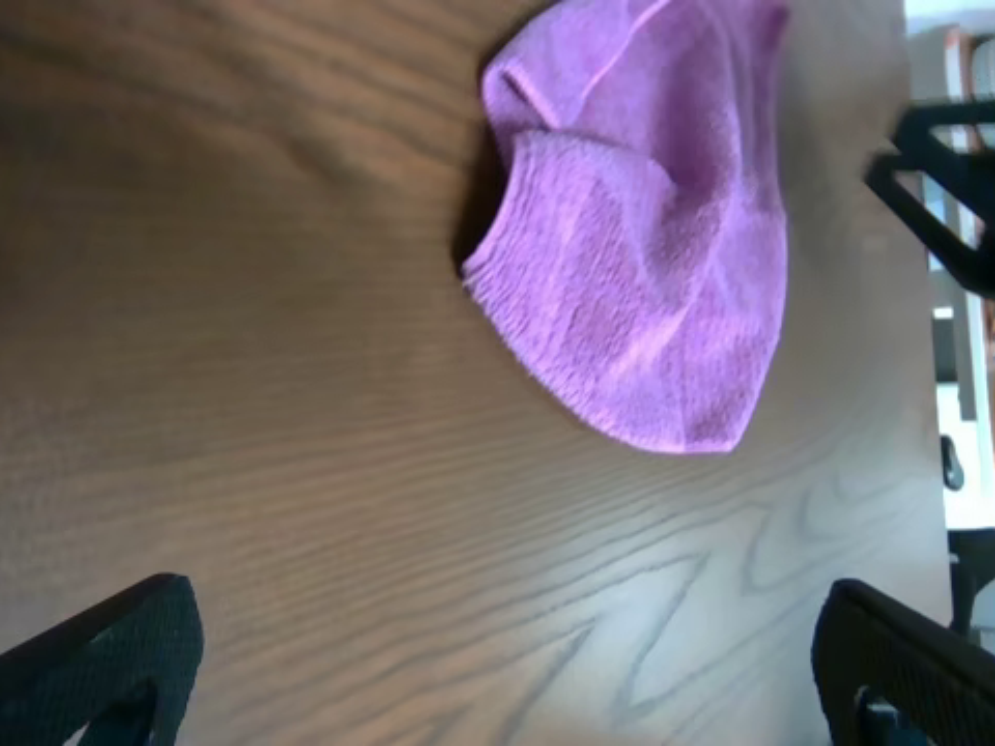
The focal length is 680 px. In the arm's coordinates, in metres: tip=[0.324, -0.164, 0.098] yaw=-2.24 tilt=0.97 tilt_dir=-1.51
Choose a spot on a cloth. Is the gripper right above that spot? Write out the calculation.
Cloth: pixel (627, 266)
Going straight down, the gripper lands at: (174, 540)
Offset right in the picture ~ 0.176 m
Offset up in the picture ~ 0.106 m
Picture right, in the arm's axes = (cos(yaw), sin(yaw)) = (cos(-2.24), sin(-2.24)) = (-0.620, -0.784)
Picture up, in the arm's axes = (-sin(yaw), cos(yaw)) = (0.784, -0.620)
Move = offset right * picture right + offset up * picture up = 0.176 * (-0.620, -0.784) + 0.106 * (0.784, -0.620) = (-0.026, -0.204) m
Goal = tip + move = (0.324, -0.164) + (-0.026, -0.204) = (0.298, -0.368) m
Length of the move = sqrt((-0.026)**2 + (-0.204)**2) = 0.206 m
Lined up (within 0.02 m)? 0.206 >= 0.02, so no
